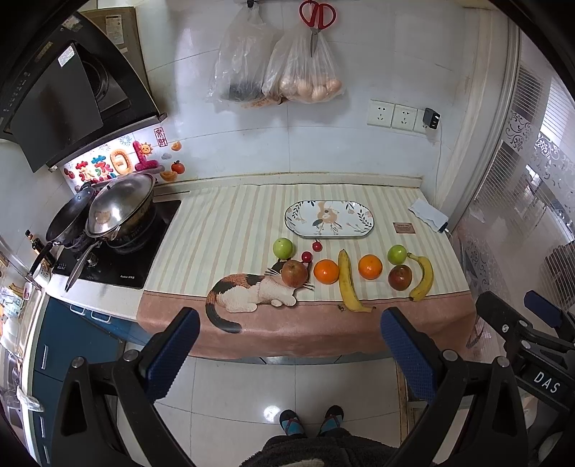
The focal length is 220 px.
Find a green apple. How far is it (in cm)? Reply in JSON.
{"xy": [283, 247], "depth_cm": 57.5}
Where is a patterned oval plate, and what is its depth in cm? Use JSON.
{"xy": [329, 224], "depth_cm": 68.2}
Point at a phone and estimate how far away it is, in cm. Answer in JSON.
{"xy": [429, 215], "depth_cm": 67.8}
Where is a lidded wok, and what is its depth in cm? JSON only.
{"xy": [120, 208], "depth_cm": 54.9}
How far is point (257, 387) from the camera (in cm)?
102.6
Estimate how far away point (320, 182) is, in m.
0.826
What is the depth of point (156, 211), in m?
0.706
